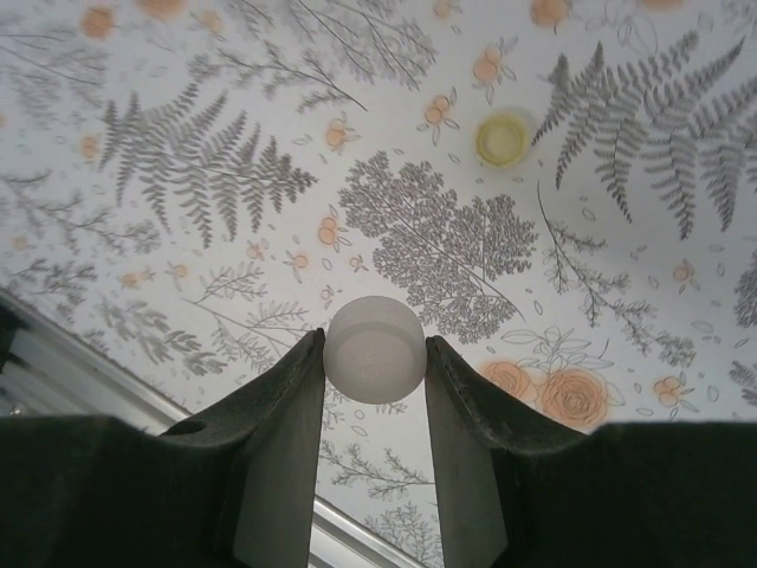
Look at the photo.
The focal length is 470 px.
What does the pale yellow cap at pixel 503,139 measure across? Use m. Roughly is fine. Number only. 0.03
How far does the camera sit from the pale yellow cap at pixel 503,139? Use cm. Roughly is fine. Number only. 26
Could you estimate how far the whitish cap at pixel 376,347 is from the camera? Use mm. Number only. 136
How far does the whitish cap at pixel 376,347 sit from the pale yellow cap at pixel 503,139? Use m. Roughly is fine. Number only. 0.18
